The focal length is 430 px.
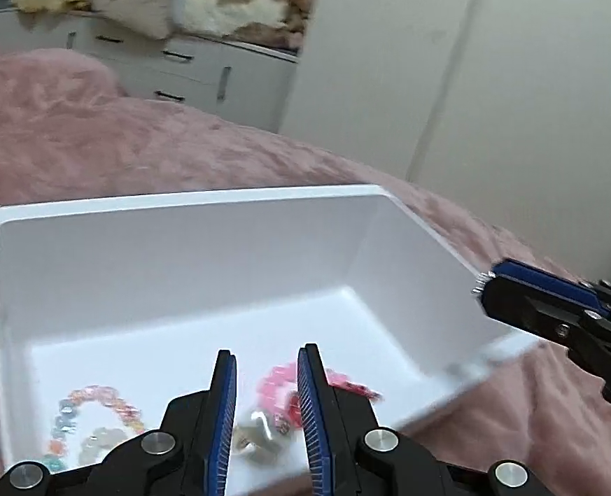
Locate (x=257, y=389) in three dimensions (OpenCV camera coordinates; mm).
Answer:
(-31, 95, 277)

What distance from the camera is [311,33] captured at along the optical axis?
1.034m

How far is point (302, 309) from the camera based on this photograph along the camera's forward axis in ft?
1.166

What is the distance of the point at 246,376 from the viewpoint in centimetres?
28.3

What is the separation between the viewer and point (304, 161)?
607mm

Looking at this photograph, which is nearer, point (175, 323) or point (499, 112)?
point (175, 323)

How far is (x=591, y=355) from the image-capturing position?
0.127 metres

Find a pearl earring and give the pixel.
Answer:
(256, 438)

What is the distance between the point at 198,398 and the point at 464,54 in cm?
117.4

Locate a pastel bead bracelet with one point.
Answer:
[95,411]

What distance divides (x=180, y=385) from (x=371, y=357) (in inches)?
6.02

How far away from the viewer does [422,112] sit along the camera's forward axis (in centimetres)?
106.4

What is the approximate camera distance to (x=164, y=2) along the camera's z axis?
137.9cm

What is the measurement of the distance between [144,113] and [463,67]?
2.815 feet

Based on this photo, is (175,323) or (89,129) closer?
(175,323)

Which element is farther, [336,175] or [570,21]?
[570,21]

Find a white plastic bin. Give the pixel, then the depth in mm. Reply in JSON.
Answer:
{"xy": [179, 225], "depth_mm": 257}

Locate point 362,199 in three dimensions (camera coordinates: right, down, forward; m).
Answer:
(0.045, -0.038, 0.339)

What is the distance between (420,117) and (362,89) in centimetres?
17.1

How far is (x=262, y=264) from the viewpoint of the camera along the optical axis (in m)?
0.318
